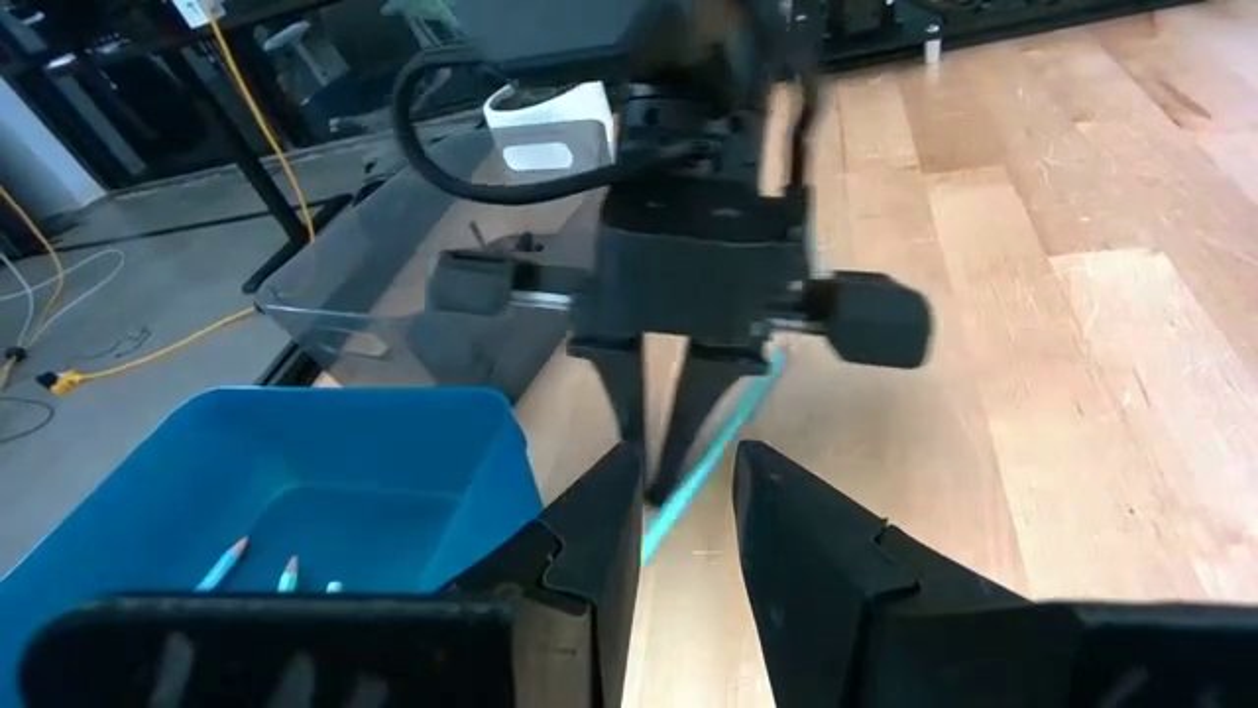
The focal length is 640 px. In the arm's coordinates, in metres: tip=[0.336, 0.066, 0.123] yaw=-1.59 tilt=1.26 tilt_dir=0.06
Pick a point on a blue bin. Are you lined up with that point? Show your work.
Blue bin: pixel (453, 443)
Going straight down, the gripper lands: below the picture
Offset right in the picture ≈ -0.115 m
Offset up in the picture ≈ 0.120 m
Picture right, in the arm's axes = (cos(yaw), sin(yaw)) = (cos(-1.59), sin(-1.59)) = (-0.019, -1.000)
Picture up, in the arm's axes = (-sin(yaw), cos(yaw)) = (1.000, -0.019)
Move = offset right × picture right + offset up × picture up = -0.115 × (-0.019, -1.000) + 0.120 × (1.000, -0.019) = (0.122, 0.113) m
New position = tip + move = (0.336, 0.066) + (0.122, 0.113) = (0.458, 0.179) m
Distance to move = √(0.122² + 0.113²) = 0.166 m
Lined up (within 0.02 m)? 0.166 ≥ 0.02, so no
